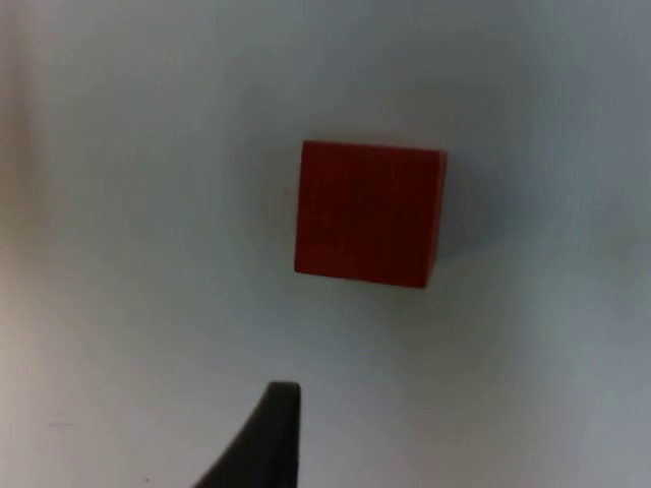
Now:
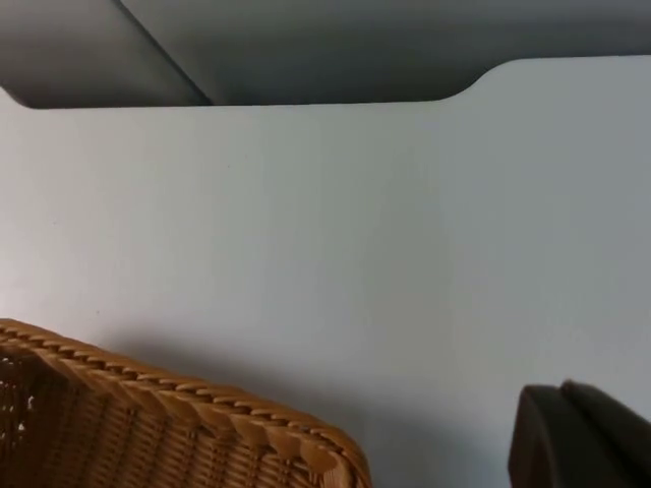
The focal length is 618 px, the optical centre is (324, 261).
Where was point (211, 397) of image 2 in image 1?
out of view
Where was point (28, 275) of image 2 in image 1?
out of view
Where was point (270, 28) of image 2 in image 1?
out of view
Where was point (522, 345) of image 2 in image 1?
out of view
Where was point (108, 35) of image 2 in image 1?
out of view
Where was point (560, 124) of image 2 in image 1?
out of view
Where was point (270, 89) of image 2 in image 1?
out of view
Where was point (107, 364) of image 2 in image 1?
out of view
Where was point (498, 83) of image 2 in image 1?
out of view
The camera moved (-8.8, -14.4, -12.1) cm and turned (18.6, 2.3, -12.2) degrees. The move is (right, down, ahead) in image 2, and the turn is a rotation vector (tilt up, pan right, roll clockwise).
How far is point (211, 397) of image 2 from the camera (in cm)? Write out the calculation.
Match in image 1: out of view, so can't triangulate
Depth by eye ≈ 37.1 cm
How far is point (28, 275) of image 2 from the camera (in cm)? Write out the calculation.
Match in image 1: out of view, so can't triangulate
Depth by eye ≈ 49.7 cm
